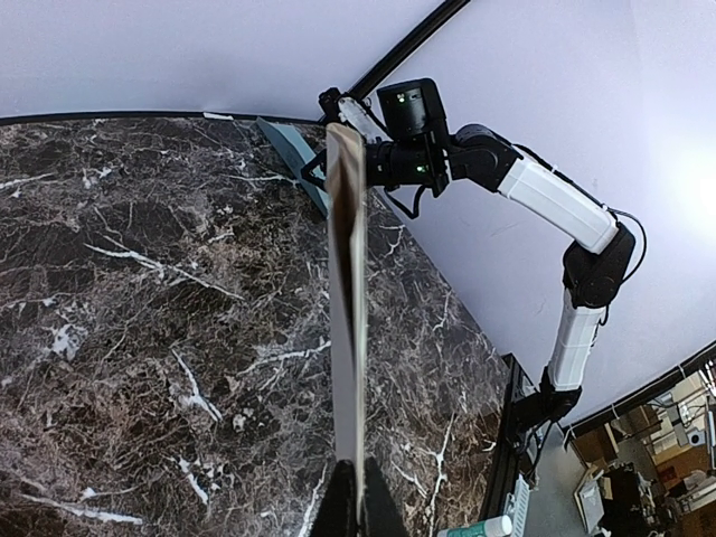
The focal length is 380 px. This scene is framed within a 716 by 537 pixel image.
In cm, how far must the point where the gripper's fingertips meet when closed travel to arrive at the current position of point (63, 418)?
23.0

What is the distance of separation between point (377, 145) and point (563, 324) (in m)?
0.389

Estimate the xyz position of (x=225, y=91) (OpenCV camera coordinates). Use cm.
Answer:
(-19.9, -28.8, 55.3)

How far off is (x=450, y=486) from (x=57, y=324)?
0.478 meters

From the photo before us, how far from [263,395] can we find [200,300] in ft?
0.353

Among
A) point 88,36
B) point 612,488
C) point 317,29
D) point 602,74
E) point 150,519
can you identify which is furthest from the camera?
point 612,488

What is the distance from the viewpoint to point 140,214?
1.140ft

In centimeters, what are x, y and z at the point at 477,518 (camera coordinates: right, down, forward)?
(17.7, 34.2, 43.4)

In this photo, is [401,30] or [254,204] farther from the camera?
[401,30]

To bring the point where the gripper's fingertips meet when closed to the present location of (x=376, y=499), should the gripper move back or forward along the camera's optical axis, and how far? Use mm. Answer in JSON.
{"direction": "back", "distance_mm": 22}

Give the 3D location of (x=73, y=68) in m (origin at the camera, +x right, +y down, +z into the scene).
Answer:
(-0.305, -0.223, 0.308)

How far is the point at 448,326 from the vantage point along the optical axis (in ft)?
2.291

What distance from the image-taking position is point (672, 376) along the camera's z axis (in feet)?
2.217

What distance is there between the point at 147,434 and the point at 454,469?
1.321 ft

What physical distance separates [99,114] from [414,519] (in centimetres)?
61.3

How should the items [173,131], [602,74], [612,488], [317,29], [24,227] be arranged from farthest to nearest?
1. [612,488]
2. [602,74]
3. [317,29]
4. [173,131]
5. [24,227]

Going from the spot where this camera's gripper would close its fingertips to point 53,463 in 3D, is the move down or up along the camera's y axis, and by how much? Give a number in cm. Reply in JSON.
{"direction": "down", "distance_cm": 7.2}

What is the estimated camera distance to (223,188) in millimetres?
465

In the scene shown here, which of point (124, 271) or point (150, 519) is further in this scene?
point (124, 271)

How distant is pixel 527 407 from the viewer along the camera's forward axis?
25.69 inches

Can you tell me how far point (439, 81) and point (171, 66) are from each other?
0.584 metres

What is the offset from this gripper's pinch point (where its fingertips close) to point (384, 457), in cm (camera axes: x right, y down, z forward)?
(3.7, 15.5, 30.3)

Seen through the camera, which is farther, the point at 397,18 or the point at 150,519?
the point at 397,18

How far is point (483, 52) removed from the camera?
714mm

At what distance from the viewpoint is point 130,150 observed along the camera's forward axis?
38.0cm

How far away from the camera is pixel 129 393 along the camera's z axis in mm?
248

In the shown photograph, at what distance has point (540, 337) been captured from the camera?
82.4 cm
